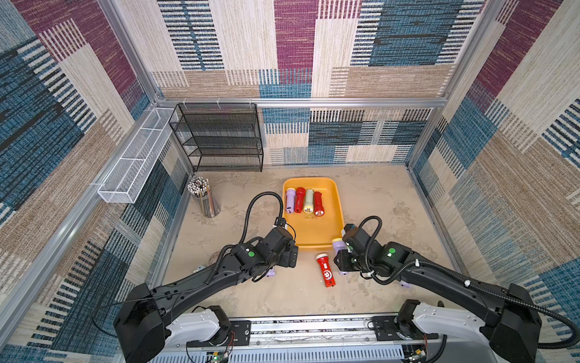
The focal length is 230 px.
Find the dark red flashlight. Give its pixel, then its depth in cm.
(300, 192), 107.1 cm
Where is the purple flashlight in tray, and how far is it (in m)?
(291, 207), 1.013 m
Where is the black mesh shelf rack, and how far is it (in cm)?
(216, 137), 111.4 cm
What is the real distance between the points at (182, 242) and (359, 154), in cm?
95.4
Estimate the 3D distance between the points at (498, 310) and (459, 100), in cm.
79.2
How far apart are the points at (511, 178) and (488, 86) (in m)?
0.315
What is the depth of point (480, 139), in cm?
79.8
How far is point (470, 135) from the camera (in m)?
0.844
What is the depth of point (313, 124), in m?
1.076
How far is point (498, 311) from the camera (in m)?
0.415
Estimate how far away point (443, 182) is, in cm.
100.7
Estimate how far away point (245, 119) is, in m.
1.031
